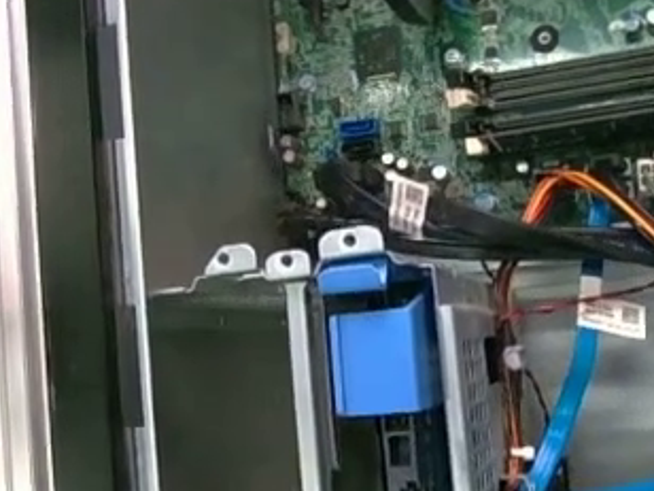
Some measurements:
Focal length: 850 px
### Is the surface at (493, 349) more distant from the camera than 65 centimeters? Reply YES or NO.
NO

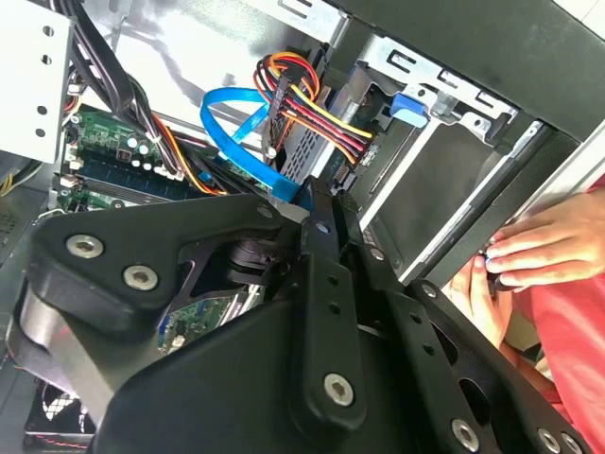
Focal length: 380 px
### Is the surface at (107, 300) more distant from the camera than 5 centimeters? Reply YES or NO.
YES

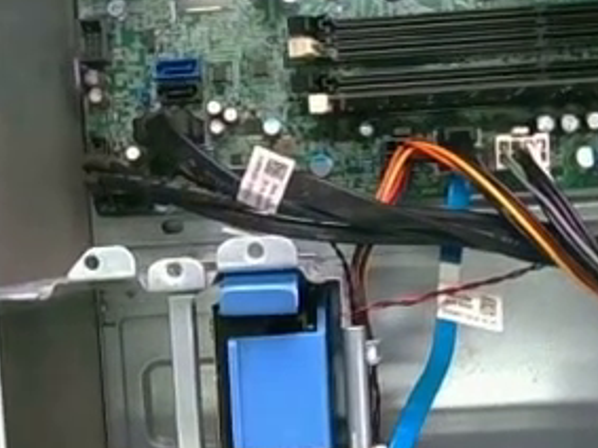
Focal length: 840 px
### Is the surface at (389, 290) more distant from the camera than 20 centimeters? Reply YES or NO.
YES

